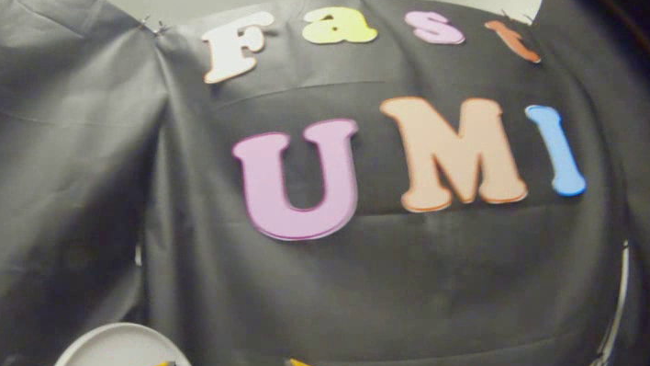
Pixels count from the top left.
depth of point x=454, y=90 773 millimeters.
Distance from point x=364, y=298 to point x=308, y=183? 313 millimeters.
Where along the depth axis is point x=308, y=183, counting from the camera? 681 millimeters.
